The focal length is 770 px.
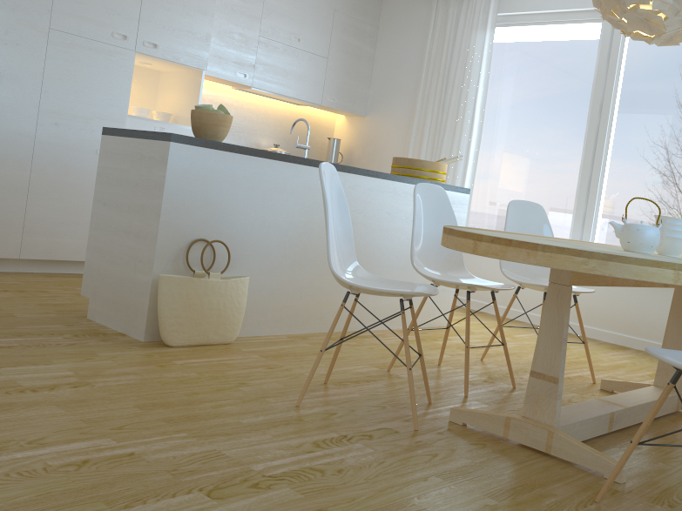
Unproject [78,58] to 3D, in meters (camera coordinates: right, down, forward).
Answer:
(-1.68, -1.27, 4.96)

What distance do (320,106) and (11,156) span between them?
2953mm

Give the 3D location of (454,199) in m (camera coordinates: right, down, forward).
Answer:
(0.75, -0.37, 5.09)

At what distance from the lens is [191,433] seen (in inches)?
94.2

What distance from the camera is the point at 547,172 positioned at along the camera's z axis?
6.04 metres

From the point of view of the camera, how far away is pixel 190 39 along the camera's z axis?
553 cm

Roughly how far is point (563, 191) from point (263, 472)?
14.4 ft

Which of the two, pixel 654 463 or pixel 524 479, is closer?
pixel 524 479

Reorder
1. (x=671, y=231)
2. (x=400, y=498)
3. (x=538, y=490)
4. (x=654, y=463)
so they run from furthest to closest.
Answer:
(x=671, y=231), (x=654, y=463), (x=538, y=490), (x=400, y=498)

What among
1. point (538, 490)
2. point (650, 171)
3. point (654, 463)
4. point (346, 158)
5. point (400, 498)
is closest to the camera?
point (400, 498)

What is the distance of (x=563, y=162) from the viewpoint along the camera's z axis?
595 centimetres

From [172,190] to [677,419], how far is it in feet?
8.20

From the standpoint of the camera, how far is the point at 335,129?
7531 mm

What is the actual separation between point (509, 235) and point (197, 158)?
158cm

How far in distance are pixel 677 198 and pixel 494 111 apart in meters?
1.71

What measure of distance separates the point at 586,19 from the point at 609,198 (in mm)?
1416

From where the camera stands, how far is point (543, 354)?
106 inches

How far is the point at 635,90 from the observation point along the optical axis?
18.3ft

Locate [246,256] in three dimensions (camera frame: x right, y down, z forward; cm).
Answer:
(-47, 0, 388)

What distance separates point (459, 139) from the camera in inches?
252

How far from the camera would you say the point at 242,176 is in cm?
378

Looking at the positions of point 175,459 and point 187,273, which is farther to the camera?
point 187,273

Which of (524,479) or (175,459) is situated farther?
(524,479)
